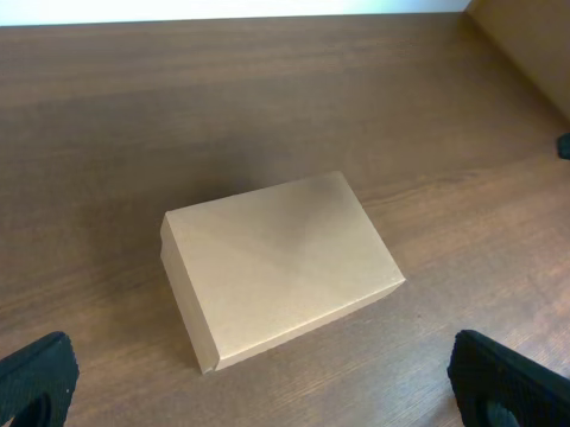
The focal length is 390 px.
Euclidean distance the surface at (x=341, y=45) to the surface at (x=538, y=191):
44.2 centimeters
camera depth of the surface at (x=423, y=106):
71.6 centimeters
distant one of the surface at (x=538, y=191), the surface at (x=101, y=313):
the surface at (x=538, y=191)
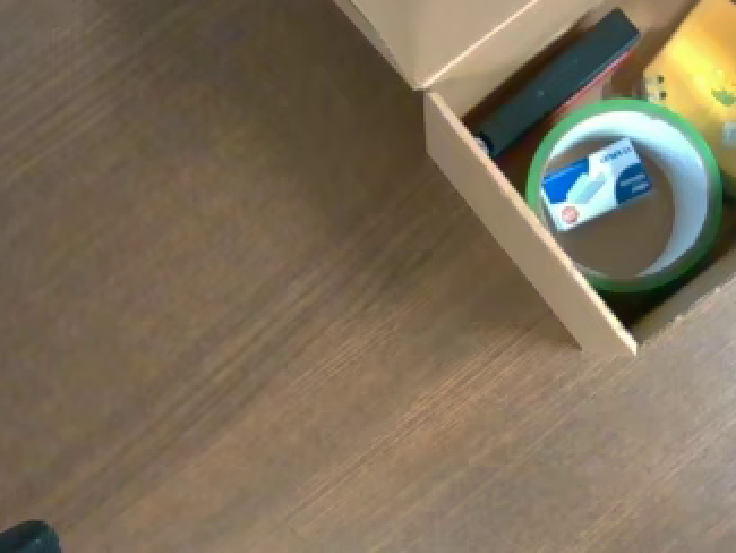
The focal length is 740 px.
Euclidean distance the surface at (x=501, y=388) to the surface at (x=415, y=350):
4.9 centimeters
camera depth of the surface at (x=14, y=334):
40.7 centimeters
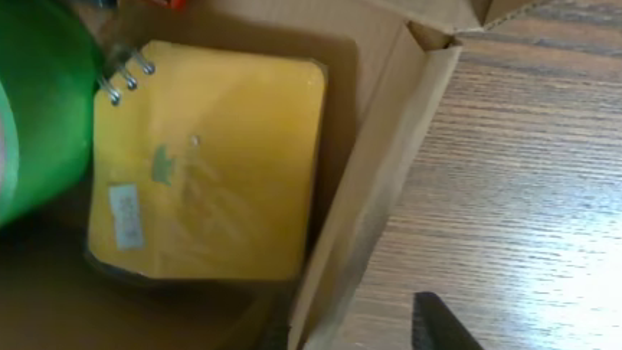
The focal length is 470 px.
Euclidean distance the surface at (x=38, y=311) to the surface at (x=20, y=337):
1.1 centimeters
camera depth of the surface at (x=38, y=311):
16.2 centimeters
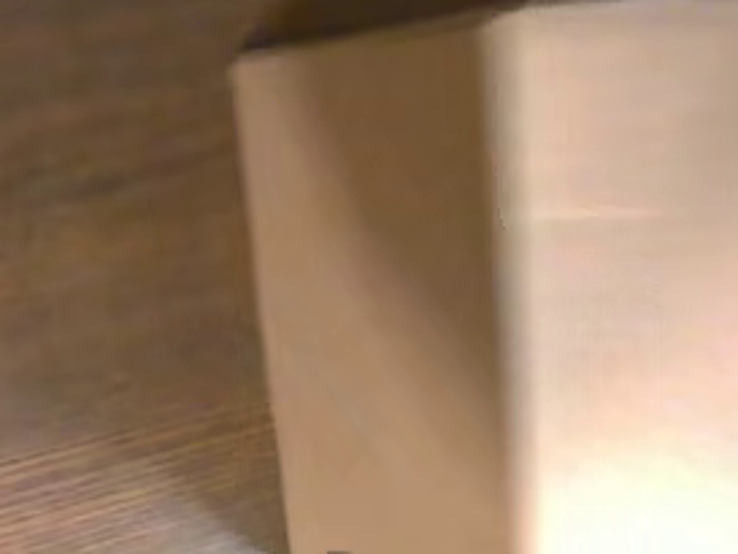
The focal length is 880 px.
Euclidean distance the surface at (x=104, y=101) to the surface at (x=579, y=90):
11.3 centimeters
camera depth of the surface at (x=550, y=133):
12.3 centimeters
